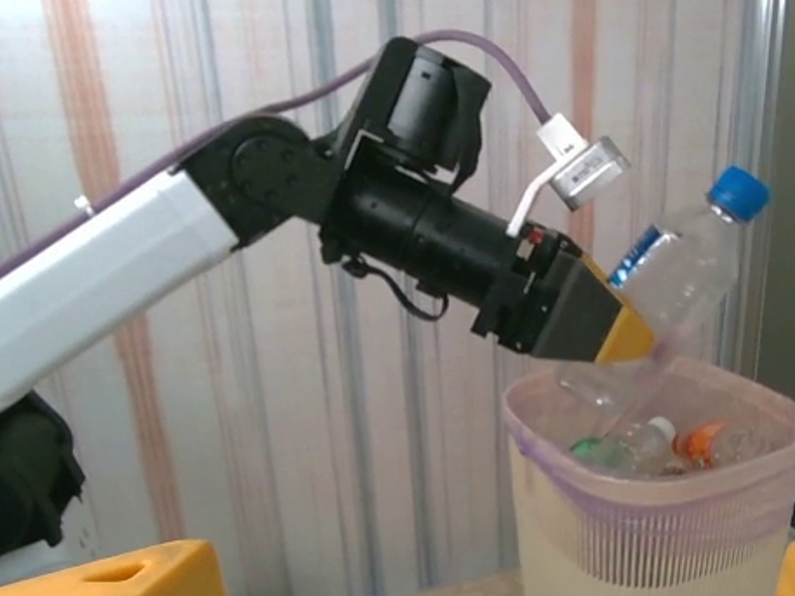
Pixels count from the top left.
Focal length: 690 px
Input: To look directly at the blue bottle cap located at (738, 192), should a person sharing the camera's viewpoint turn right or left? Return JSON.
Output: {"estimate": "right"}
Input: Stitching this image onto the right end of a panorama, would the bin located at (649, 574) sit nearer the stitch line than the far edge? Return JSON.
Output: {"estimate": "no"}
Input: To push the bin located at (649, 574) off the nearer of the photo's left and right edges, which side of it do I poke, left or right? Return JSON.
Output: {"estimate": "left"}
